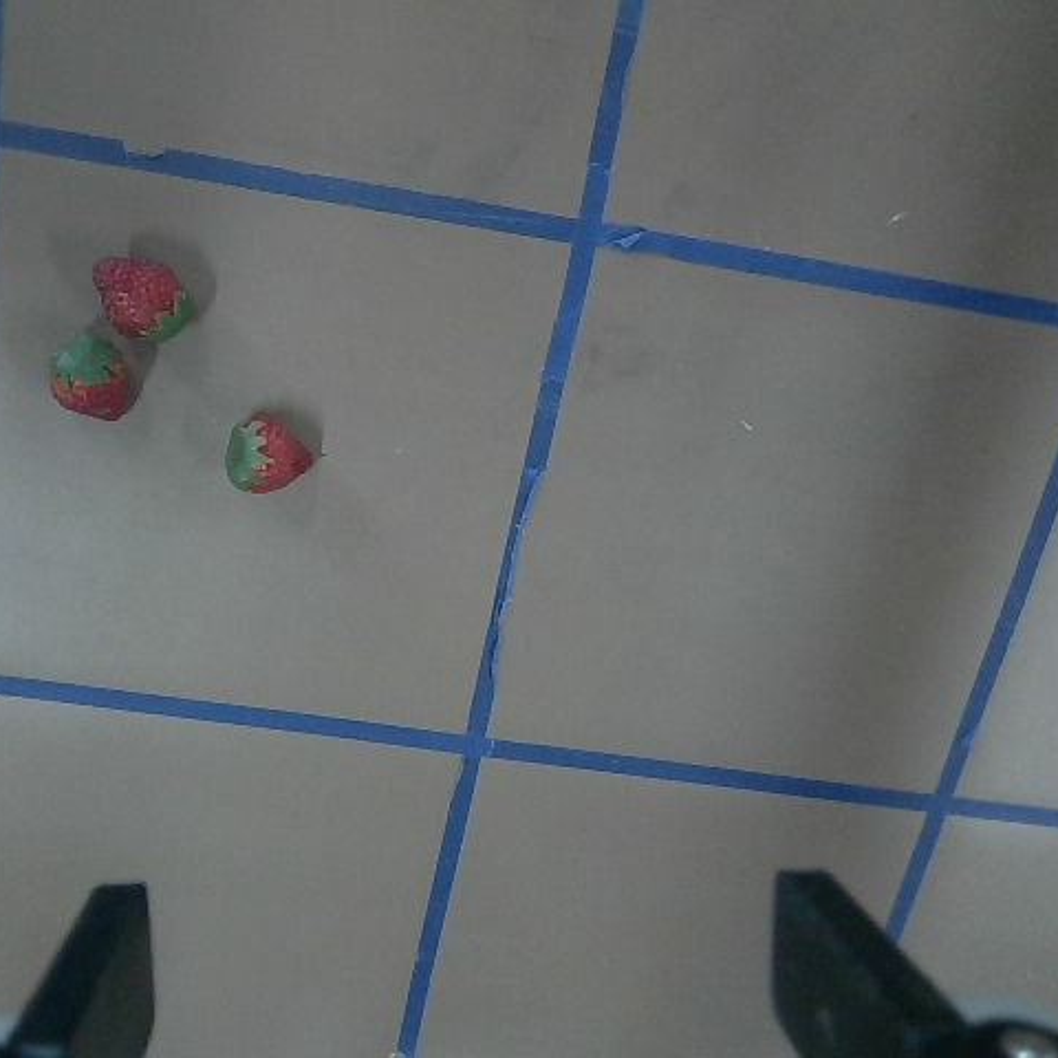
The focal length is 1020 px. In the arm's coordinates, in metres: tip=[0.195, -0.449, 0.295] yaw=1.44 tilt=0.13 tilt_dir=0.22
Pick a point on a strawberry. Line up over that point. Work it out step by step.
Strawberry: at (146, 303)
Spot straight below the gripper: (379, 511)
Offset right in the picture ≈ -0.089 m
Offset up in the picture ≈ 0.091 m
Picture right, in the arm's axes = (cos(yaw), sin(yaw)) = (cos(1.44), sin(1.44)) = (0.130, 0.991)
Picture up, in the arm's axes = (-sin(yaw), cos(yaw)) = (-0.991, 0.130)
Move = offset right × picture right + offset up × picture up = -0.089 × (0.130, 0.991) + 0.091 × (-0.991, 0.130) = (-0.102, -0.076) m
Target = tip + move = (0.195, -0.449) + (-0.102, -0.076) = (0.093, -0.525) m
Distance to move = √((-0.102)² + (-0.076)²) = 0.127 m
Lined up to begin with (within 0.02 m)? 0.127 ≥ 0.02, so no
